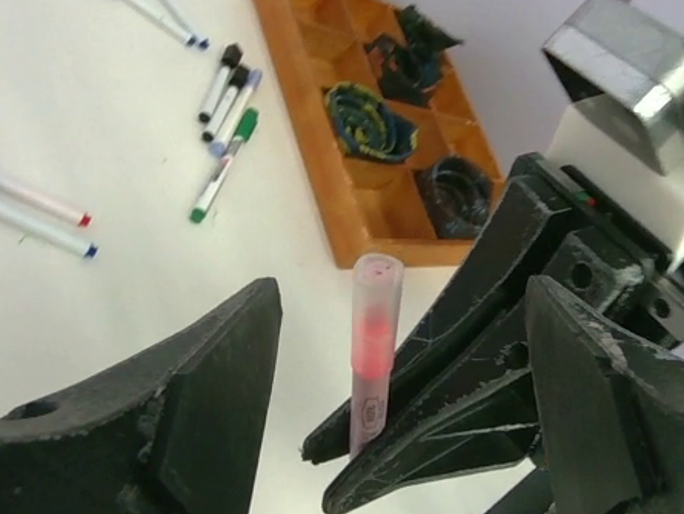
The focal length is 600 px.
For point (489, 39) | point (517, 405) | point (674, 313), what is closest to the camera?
point (674, 313)

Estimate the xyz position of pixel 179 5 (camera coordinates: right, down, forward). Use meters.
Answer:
(-0.155, -0.240, 0.573)

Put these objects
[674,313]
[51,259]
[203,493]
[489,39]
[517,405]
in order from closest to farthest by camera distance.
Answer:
[203,493] → [674,313] → [517,405] → [51,259] → [489,39]

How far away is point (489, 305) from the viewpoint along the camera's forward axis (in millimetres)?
195

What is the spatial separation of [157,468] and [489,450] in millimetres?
166

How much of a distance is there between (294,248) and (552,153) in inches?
13.47

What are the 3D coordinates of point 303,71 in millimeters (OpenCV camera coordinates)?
(-37, -180, 579)

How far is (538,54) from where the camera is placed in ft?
2.35

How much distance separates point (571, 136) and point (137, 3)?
0.47 meters

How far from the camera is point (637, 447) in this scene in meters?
0.07

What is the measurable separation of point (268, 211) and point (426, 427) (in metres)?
0.36

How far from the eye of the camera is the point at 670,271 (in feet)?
0.58

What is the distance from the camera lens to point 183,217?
474 millimetres

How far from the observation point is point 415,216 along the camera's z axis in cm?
58.5

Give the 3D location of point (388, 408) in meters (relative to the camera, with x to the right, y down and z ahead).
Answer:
(0.016, 0.050, 0.203)

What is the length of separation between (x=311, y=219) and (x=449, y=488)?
261 mm

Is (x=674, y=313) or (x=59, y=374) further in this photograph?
(x=59, y=374)

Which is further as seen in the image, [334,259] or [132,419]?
[334,259]

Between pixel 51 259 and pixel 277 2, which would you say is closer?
pixel 51 259

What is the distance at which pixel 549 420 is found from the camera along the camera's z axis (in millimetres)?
122

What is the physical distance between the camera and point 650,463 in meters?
0.07

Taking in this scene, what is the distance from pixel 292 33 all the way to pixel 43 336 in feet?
1.20

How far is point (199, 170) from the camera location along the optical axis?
0.50m
